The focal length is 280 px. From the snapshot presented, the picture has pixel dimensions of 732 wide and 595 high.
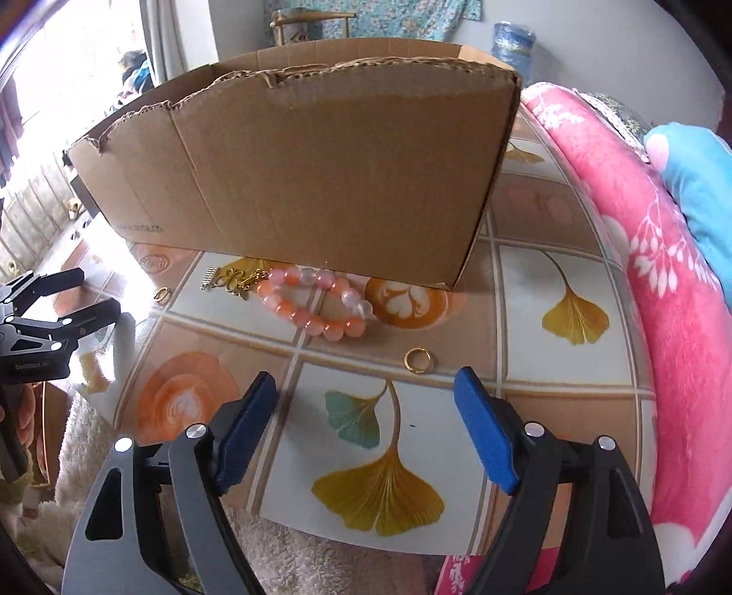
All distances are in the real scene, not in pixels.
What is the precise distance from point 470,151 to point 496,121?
0.61 inches

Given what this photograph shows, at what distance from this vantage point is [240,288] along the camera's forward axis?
0.156 meters

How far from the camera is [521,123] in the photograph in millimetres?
294

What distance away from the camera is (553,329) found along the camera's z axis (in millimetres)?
130

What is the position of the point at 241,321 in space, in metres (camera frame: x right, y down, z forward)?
(-0.066, 0.010, 0.144)

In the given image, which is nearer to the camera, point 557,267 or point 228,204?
point 228,204

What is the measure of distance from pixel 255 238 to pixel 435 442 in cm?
14.2

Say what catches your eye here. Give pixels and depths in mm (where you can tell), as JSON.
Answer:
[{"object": "bead bracelet", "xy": [316, 305]}, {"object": "cardboard box", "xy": [320, 174], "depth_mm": 106}, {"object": "tiled tabletop", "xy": [526, 321], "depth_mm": 135}]

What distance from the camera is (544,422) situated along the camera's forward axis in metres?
0.104

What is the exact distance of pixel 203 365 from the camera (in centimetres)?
12.9

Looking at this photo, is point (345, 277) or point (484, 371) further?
point (345, 277)

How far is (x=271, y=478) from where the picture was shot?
0.324ft

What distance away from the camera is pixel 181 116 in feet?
0.276

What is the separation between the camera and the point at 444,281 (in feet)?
0.475

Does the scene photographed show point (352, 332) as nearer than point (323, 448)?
No

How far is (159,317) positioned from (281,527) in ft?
0.463

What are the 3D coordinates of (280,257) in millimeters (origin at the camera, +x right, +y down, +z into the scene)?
(-50, -27, 162)

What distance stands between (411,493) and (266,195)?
147mm
